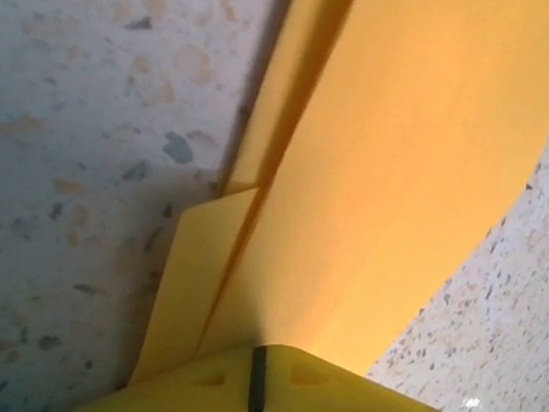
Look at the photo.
nearer item, the spot at pixel (x=67, y=311) vs the spot at pixel (x=411, y=324) = The spot at pixel (x=67, y=311)
lens-to-spot at pixel (x=369, y=352) distance = 12.1 cm
true distance the spot at pixel (x=411, y=324) to the spot at pixel (x=349, y=206) = 4.9 cm
farther from lens, the spot at pixel (x=337, y=236) or the spot at pixel (x=319, y=30) = The spot at pixel (x=337, y=236)
